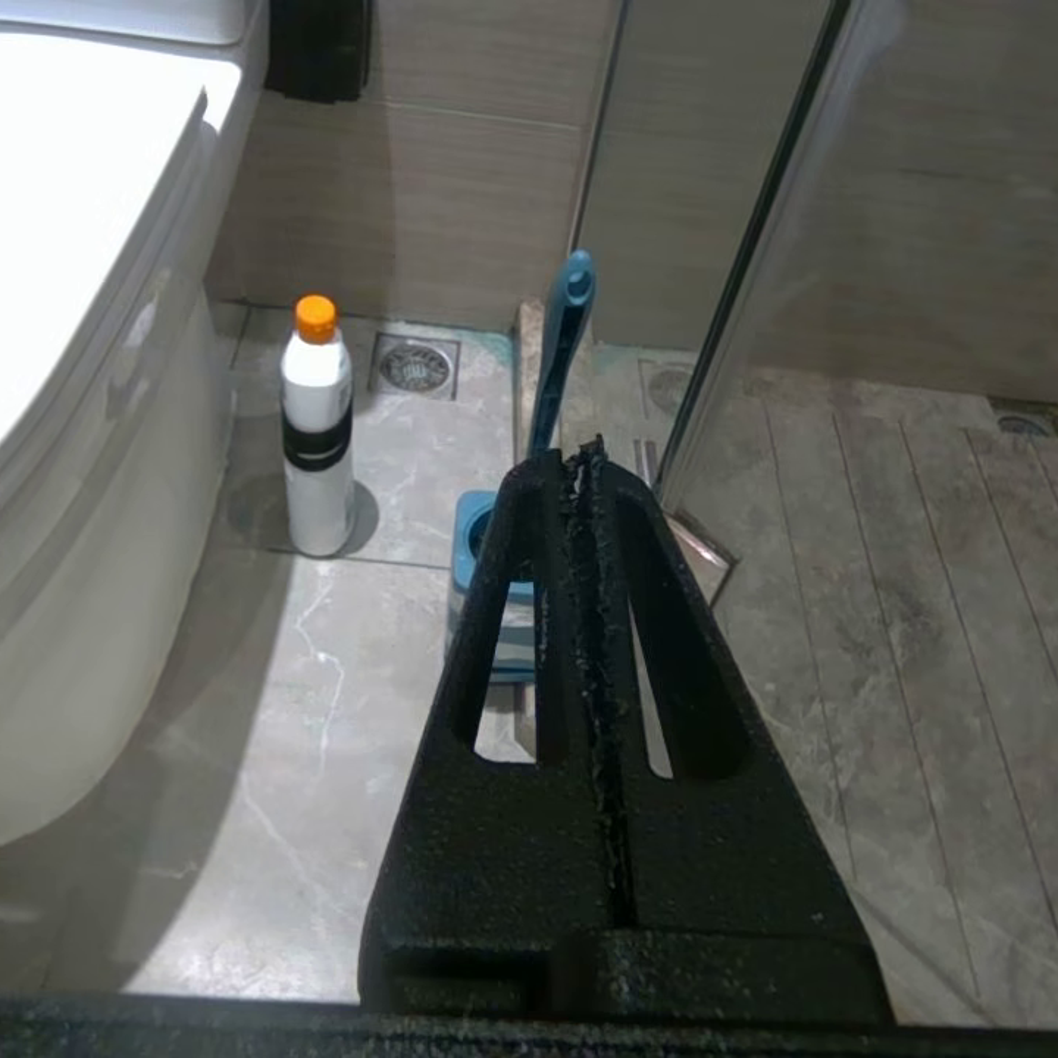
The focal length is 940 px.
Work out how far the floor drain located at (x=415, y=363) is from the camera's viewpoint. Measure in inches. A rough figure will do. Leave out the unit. 39
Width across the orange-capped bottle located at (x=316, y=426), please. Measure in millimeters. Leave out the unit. 54
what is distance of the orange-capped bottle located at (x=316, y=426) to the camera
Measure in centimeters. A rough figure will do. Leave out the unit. 72
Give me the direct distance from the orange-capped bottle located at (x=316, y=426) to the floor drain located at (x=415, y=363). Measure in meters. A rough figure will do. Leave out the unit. 0.29
